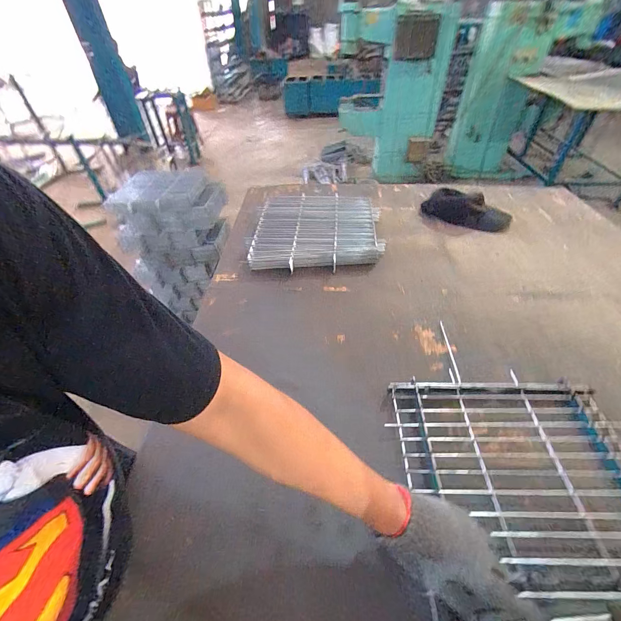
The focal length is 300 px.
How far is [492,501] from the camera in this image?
434 mm

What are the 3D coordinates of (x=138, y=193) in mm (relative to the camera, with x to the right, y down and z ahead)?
(-725, -491, 1273)

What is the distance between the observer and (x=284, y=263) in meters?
0.812

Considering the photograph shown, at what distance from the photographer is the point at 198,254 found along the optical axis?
4.753ft

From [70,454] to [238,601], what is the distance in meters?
0.315

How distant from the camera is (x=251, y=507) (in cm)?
44.5

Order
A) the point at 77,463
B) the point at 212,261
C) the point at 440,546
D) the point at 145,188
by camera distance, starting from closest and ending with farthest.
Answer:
the point at 77,463, the point at 440,546, the point at 145,188, the point at 212,261

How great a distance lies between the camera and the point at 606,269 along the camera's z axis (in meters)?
0.770

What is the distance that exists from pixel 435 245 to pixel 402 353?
1.358ft

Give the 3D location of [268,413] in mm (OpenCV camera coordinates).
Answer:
(-43, 106, 311)

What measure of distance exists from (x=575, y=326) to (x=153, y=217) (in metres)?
1.497

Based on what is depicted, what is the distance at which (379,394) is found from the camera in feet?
1.820

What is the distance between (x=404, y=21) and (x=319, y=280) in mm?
2063

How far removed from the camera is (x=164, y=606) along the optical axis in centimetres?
37.5

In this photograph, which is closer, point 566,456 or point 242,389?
point 242,389

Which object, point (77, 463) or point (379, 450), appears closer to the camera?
point (77, 463)

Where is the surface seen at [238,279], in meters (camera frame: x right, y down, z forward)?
(-0.193, -0.083, 0.811)

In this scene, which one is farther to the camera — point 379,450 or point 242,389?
point 379,450

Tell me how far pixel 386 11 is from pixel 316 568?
2.602 meters

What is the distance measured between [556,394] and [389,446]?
32.1 centimetres

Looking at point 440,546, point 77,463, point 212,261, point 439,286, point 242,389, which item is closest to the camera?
point 77,463

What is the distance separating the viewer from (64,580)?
0.223 meters

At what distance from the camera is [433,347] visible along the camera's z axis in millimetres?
641
